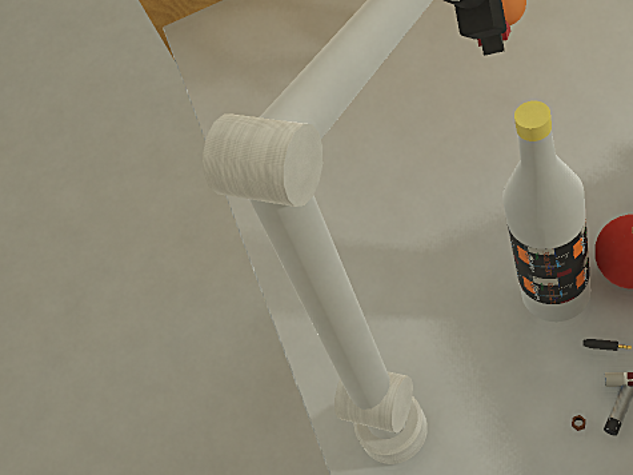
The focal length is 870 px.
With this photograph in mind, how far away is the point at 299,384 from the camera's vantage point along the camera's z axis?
975mm

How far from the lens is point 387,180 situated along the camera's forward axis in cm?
109.6

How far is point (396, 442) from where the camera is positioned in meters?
0.868

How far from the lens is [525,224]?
2.565 ft

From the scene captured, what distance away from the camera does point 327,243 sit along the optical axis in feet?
2.091

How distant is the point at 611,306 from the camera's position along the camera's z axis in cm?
91.4
